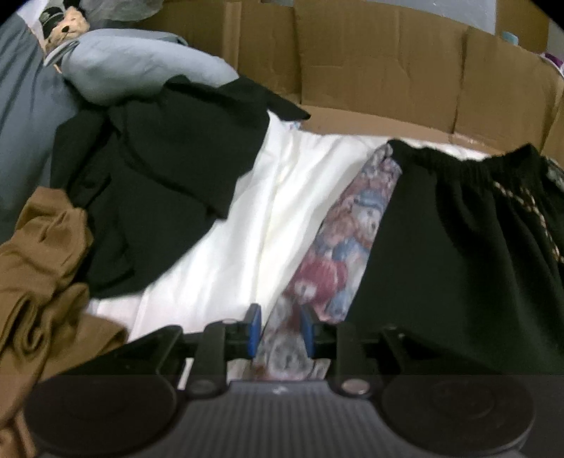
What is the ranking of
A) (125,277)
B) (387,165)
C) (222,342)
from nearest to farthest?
(222,342) < (125,277) < (387,165)

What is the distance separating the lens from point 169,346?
0.080 metres

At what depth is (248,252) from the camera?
218 mm

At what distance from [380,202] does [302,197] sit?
79mm

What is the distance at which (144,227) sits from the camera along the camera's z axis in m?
0.198

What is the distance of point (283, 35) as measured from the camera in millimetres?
320

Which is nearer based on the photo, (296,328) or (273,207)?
(296,328)

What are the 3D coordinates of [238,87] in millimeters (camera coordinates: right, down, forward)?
(-46, -173, 240)

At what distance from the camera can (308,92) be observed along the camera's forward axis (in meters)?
0.379

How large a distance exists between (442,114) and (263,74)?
12.82 inches

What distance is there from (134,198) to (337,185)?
0.200 m

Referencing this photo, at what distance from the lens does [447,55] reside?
0.262 m

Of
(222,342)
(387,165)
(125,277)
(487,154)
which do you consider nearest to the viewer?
(222,342)

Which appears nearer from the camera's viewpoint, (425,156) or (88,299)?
(88,299)

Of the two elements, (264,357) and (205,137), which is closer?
(264,357)

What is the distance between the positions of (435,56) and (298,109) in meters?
0.255

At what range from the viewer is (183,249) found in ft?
0.693

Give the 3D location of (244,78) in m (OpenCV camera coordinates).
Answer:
(-0.042, -0.198, 0.256)

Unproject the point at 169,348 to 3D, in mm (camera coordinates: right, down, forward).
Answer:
(-38, 34, 79)

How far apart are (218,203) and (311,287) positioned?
0.382 feet

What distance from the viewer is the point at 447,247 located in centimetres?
19.4

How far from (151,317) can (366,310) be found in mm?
159

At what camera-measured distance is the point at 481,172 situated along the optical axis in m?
0.229
